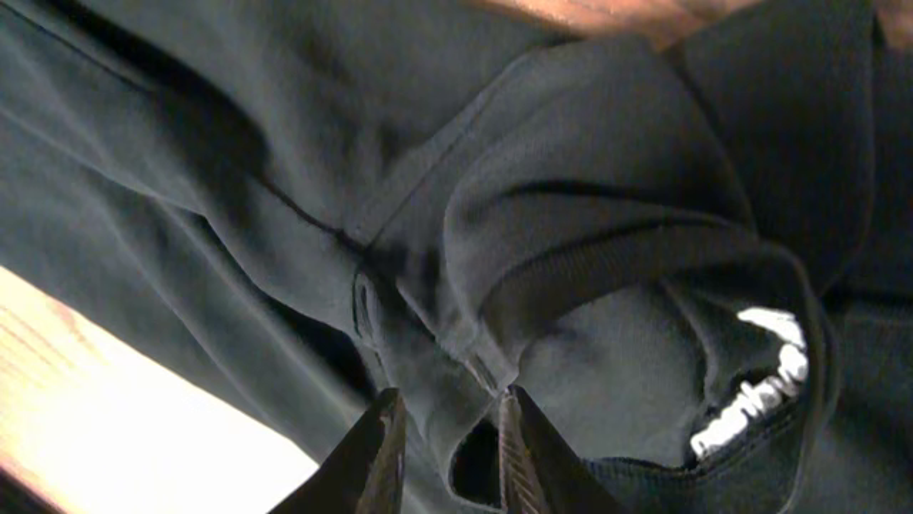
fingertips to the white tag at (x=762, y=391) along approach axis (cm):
3
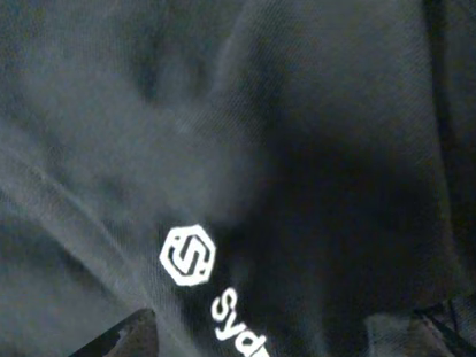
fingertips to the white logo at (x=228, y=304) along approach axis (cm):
3
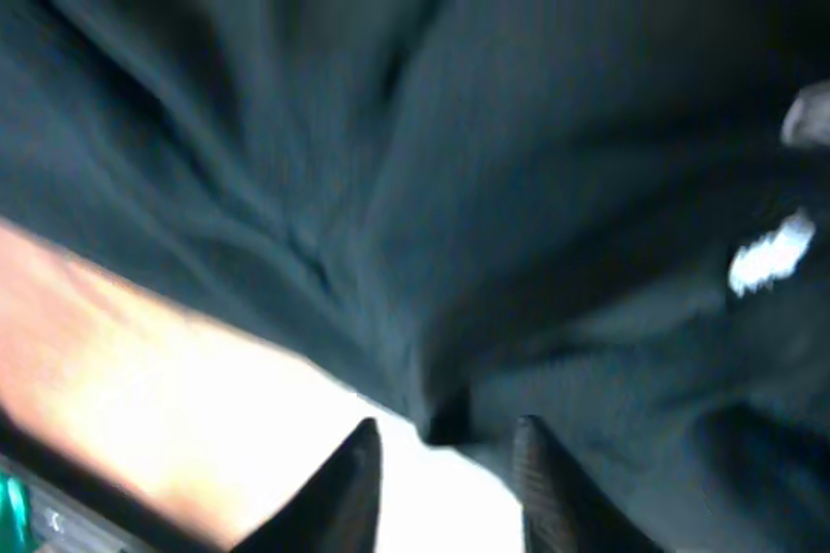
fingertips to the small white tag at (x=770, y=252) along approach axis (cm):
6
